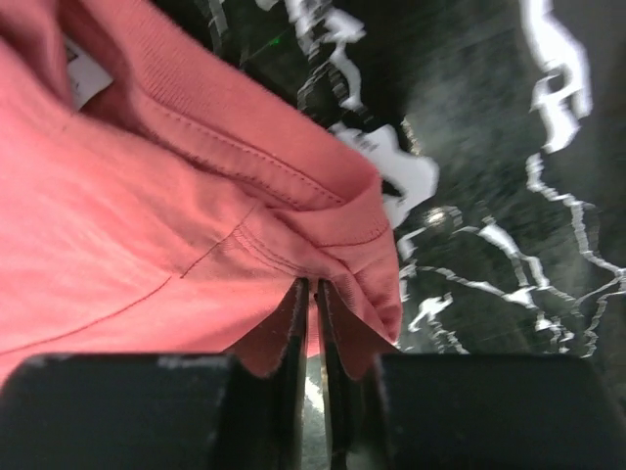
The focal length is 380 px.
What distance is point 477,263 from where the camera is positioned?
14.2 centimetres

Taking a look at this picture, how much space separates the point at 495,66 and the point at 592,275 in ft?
0.294

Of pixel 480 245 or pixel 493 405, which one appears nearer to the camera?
pixel 493 405

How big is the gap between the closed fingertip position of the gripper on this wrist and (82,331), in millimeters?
108

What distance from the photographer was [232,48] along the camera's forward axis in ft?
0.349

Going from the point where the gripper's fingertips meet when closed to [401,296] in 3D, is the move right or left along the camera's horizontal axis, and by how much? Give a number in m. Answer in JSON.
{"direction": "right", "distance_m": 0.036}

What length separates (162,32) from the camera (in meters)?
0.104

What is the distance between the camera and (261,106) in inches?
4.50

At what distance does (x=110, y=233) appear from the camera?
0.457 ft

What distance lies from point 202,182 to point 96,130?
3.4cm

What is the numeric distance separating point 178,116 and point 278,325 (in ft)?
0.226

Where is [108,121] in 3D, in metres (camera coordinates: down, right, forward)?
(-0.036, -0.065, 0.117)

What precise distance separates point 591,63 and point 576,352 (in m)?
0.122

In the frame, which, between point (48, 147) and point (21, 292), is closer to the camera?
point (48, 147)

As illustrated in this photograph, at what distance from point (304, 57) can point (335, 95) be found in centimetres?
1.4

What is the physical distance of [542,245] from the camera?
136 millimetres

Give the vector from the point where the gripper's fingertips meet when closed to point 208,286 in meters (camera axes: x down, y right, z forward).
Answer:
(-0.001, -0.041, 0.002)

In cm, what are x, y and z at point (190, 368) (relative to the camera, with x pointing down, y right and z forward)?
(1.2, -1.1, 3.4)

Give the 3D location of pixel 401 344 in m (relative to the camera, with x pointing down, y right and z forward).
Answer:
(0.046, 0.037, 0.169)

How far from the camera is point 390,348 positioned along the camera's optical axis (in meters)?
0.087

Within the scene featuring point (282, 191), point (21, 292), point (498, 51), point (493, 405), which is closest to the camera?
point (493, 405)

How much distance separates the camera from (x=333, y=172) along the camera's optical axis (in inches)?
4.89

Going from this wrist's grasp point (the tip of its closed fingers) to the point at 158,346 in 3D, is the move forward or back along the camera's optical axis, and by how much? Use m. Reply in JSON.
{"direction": "forward", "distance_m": 0.024}

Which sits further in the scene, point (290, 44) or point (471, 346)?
point (471, 346)

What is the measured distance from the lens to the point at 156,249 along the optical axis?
0.142 m

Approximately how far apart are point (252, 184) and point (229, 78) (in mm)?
33

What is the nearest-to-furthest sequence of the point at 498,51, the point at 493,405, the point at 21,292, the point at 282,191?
the point at 493,405
the point at 498,51
the point at 282,191
the point at 21,292
